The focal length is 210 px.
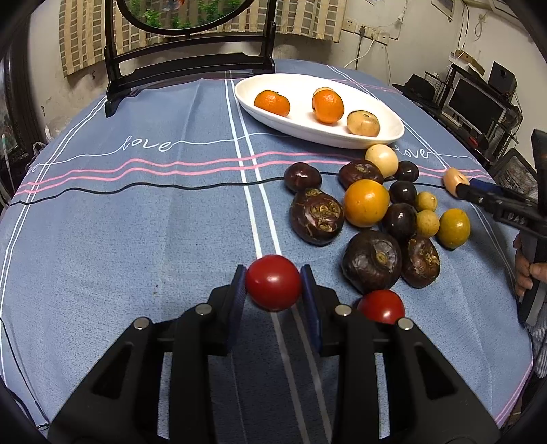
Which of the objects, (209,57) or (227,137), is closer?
(227,137)

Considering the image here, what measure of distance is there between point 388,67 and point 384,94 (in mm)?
950

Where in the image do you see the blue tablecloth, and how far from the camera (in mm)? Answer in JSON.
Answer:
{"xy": [136, 221], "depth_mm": 139}

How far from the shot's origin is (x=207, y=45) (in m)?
0.733

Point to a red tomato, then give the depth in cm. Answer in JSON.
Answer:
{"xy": [273, 282], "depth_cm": 10.2}

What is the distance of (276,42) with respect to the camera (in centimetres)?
79.3

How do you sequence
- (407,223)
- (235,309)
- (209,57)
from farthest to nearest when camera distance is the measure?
(209,57)
(407,223)
(235,309)

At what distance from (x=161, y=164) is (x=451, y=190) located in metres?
0.343

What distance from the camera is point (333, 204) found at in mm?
148

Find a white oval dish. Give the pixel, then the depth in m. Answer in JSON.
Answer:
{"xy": [307, 126], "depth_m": 0.187}

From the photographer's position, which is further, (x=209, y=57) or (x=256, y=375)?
(x=209, y=57)

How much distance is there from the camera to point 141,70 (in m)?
0.297

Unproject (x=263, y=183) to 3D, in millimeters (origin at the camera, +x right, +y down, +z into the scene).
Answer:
(-8, -28, 180)

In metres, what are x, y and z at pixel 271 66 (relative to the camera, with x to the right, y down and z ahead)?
(-0.004, -0.307, 0.352)

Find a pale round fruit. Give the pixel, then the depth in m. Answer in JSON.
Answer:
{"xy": [381, 159], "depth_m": 0.190}

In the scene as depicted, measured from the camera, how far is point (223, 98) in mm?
300

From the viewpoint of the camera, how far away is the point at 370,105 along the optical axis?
0.308m

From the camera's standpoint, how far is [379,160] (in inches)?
7.49

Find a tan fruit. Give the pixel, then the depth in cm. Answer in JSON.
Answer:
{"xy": [363, 123], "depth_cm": 22.1}

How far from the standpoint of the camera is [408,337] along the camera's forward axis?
0.175 feet

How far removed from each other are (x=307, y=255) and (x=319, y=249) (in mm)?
11

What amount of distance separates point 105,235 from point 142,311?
7.3 centimetres
